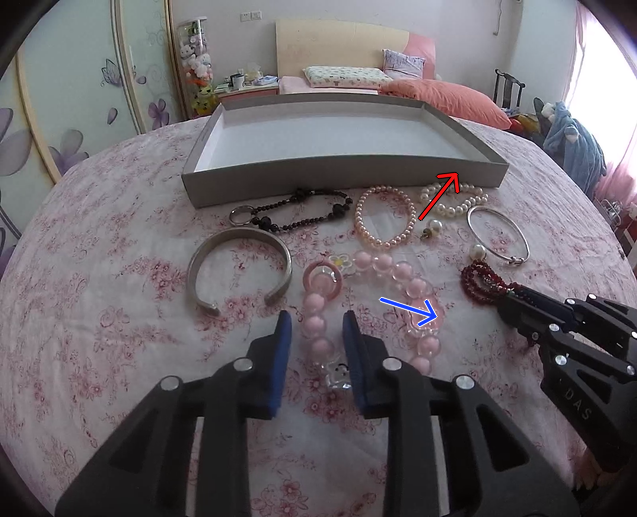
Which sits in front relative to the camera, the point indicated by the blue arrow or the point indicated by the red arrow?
It's the point indicated by the blue arrow.
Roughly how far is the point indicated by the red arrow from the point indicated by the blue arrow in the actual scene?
Best guess: 149 millimetres.
